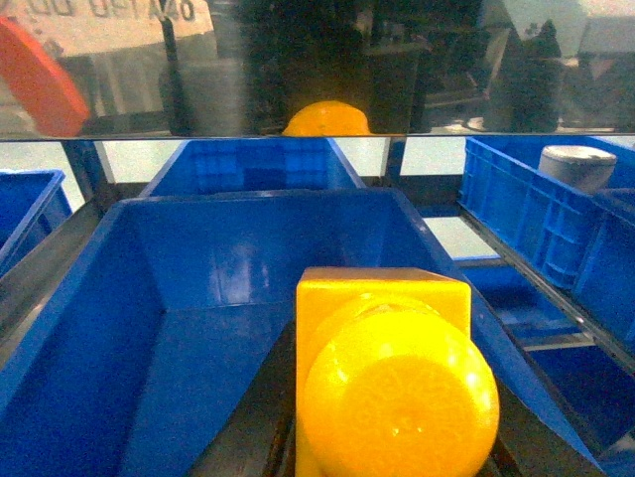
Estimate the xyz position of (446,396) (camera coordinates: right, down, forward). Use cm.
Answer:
(1.8, 2.2, 6.0)

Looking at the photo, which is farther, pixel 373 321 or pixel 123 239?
pixel 123 239

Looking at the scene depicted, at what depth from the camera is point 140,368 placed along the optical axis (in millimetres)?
459

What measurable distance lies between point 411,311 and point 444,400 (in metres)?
0.01

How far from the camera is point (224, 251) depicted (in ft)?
1.76

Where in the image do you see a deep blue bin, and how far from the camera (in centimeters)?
(199, 299), 56.7 centimeters

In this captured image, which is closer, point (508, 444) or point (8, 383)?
point (508, 444)

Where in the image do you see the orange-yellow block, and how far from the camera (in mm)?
(387, 369), 60 mm

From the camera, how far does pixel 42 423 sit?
27.3 cm

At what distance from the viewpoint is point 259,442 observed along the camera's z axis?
0.06 m

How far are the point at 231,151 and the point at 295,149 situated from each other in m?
0.14

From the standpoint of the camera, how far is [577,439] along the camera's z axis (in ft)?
0.75

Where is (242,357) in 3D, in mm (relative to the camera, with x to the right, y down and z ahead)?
(-107, 138, 504)

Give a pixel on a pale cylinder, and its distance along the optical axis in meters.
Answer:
(577,167), 0.822 meters

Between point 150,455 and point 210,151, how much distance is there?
0.65 metres

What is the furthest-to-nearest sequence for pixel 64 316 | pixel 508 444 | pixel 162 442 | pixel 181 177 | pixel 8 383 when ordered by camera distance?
pixel 181 177, pixel 162 442, pixel 64 316, pixel 8 383, pixel 508 444

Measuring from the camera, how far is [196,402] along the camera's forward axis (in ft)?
1.47

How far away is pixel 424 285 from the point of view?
0.231ft

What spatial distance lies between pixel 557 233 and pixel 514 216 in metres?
0.14

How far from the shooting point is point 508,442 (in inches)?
2.40
